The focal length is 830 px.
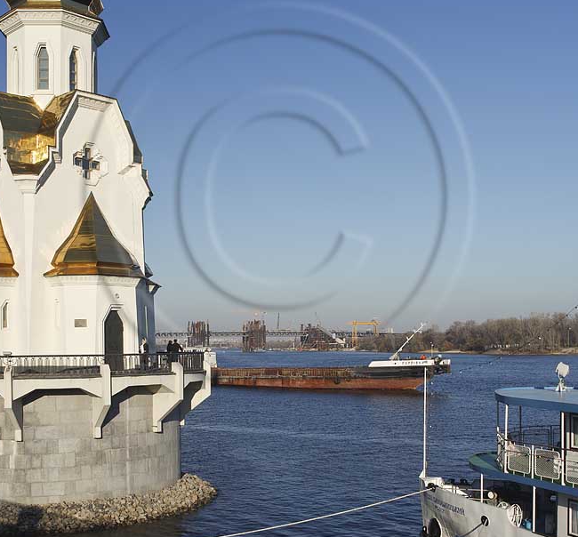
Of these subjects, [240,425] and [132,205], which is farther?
[240,425]

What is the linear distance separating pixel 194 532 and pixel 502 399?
44.4 feet

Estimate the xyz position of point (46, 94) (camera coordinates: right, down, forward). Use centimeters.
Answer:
(-1169, -838, 3944)

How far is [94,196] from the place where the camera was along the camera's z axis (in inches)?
1525

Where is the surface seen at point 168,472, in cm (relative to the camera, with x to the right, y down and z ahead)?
(-538, 904, 3777)

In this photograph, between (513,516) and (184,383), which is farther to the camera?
(184,383)

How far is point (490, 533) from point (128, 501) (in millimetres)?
14531

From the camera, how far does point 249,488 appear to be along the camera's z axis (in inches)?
1726

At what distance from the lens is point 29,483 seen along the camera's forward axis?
33375 mm

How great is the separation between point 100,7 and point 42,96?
5.55 m

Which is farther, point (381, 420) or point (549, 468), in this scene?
point (381, 420)

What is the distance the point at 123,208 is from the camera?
130 ft

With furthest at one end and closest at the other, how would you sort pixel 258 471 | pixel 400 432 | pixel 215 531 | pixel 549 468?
1. pixel 400 432
2. pixel 258 471
3. pixel 215 531
4. pixel 549 468

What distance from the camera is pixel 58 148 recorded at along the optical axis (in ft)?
121

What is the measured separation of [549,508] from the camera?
29636 millimetres

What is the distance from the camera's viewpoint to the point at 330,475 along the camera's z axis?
4914cm

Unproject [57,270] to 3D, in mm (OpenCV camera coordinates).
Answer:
(-10082, 80, 36155)

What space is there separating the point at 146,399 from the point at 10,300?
7332 millimetres

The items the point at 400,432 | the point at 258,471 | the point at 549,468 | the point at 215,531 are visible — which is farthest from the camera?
the point at 400,432

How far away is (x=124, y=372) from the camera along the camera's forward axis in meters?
34.7

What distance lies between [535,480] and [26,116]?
86.6 ft

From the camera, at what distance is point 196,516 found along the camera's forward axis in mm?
36849

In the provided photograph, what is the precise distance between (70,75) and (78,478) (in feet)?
62.1
